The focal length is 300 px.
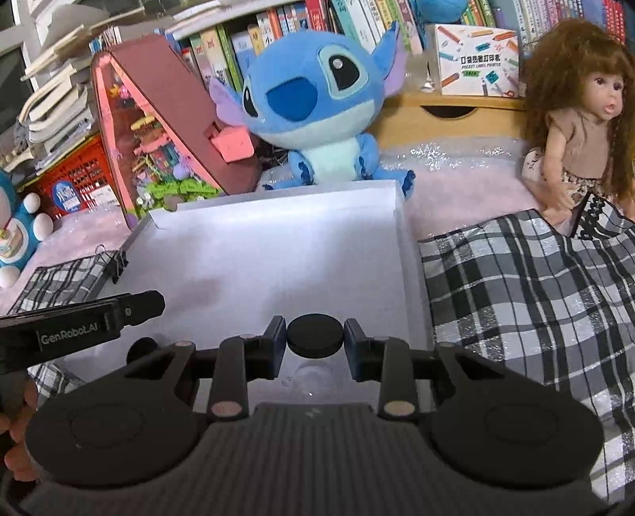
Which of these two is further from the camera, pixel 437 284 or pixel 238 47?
pixel 238 47

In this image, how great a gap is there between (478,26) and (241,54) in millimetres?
316

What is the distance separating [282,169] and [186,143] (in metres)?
0.141

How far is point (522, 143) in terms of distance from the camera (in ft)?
0.989

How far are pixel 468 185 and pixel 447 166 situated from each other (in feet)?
0.139

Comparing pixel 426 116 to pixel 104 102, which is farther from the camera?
pixel 426 116

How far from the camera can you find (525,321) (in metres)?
0.161

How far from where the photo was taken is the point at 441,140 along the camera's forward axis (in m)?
0.328

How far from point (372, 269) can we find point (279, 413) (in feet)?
0.607

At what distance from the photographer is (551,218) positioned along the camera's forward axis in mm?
218

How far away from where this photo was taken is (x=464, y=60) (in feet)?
0.879

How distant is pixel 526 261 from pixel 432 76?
0.260 meters

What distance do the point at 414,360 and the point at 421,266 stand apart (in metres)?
0.120

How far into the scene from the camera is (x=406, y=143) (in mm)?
340

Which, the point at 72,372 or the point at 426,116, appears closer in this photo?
the point at 72,372

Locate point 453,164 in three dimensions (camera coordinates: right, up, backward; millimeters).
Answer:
(168, 106, -319)

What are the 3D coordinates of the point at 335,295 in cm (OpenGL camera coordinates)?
(1.6, -3.1, -22.0)

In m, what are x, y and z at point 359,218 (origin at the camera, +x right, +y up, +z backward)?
(0.042, 0.032, -0.275)

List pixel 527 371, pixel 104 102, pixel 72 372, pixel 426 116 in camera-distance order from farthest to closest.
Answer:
pixel 426 116 → pixel 104 102 → pixel 72 372 → pixel 527 371

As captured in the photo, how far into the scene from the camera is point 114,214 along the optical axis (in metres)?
0.405

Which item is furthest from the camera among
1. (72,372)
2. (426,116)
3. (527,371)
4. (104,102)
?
(426,116)

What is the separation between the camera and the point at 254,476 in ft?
0.124

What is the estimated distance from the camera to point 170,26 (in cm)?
28.1
